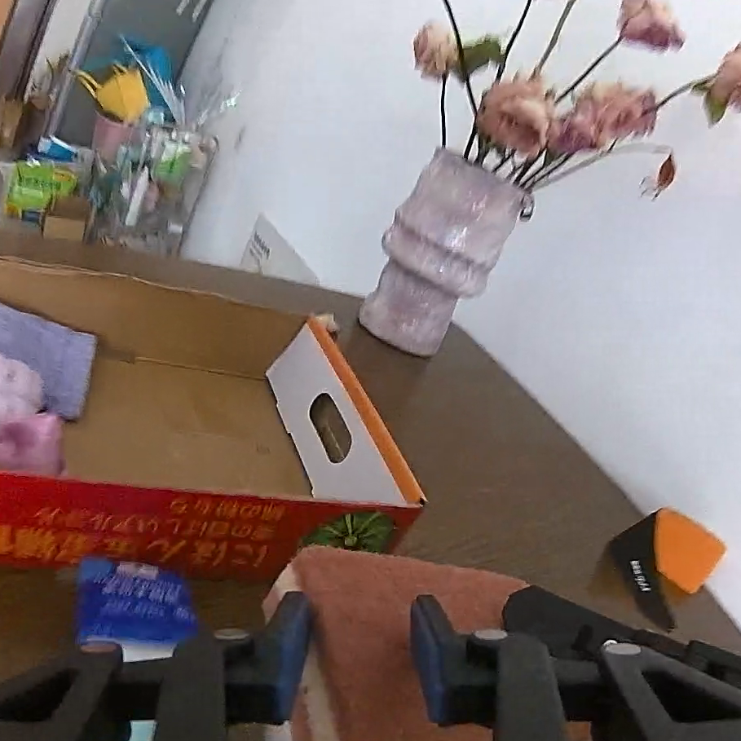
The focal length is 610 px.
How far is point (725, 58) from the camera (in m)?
0.42
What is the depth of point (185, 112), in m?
2.02
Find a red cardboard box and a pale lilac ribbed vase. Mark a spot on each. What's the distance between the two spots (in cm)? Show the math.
Red cardboard box: pixel (229, 441), depth ≈ 43.5 cm
Pale lilac ribbed vase: pixel (447, 235), depth ≈ 64.6 cm
Offset in the image plane ≈ 30.4 cm
Depth offset = 64.6 - 43.5 = 21.1 cm
Distance = sqrt(offset in the image plane^2 + depth offset^2) = sqrt(30.4^2 + 21.1^2) = 37.0 cm
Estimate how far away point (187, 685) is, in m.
0.08
